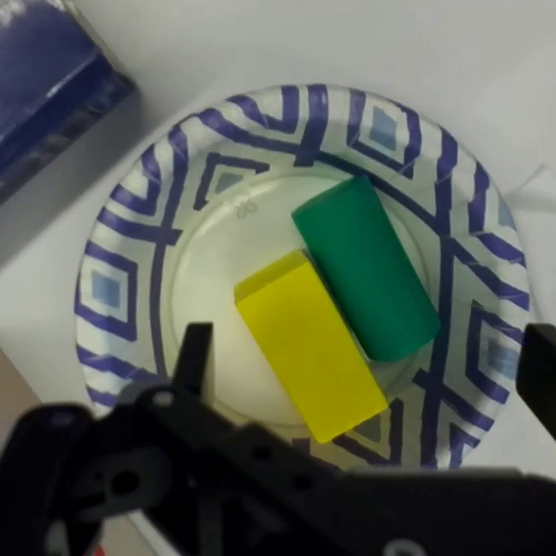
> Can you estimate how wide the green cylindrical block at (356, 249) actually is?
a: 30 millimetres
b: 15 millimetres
a
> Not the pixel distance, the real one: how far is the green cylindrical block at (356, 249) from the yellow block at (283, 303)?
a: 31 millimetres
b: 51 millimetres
a
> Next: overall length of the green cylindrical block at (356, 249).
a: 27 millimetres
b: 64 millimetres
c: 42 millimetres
b
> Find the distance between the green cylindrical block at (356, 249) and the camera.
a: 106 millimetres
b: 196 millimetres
b
